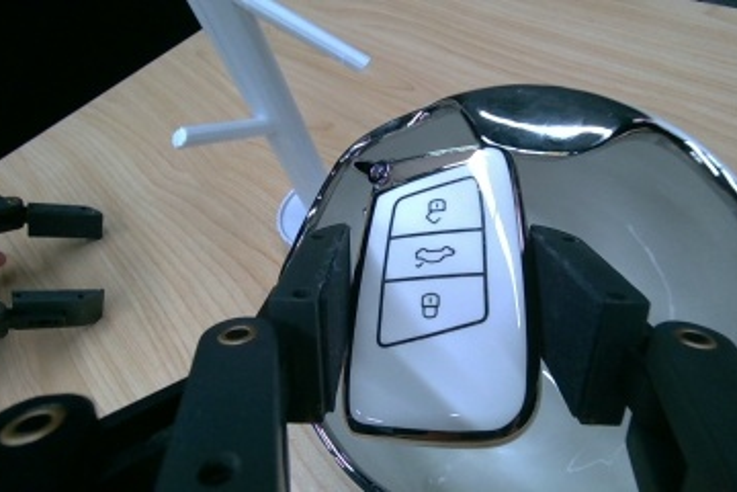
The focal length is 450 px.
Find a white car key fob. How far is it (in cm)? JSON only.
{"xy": [441, 378], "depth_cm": 9.0}
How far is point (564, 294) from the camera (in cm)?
8.6
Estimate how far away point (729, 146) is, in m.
0.236
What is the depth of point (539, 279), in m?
0.098
